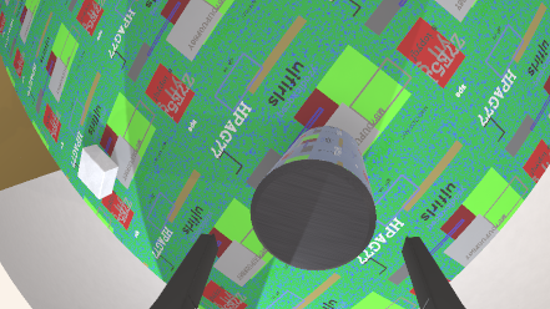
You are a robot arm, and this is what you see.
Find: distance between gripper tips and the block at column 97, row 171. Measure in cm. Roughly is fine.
29
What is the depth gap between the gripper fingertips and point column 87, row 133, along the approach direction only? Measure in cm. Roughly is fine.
17
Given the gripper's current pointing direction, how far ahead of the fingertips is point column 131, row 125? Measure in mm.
164
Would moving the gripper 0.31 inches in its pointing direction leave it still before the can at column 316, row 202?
Yes
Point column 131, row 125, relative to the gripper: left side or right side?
left
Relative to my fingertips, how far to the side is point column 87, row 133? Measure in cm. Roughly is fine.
30 to the left
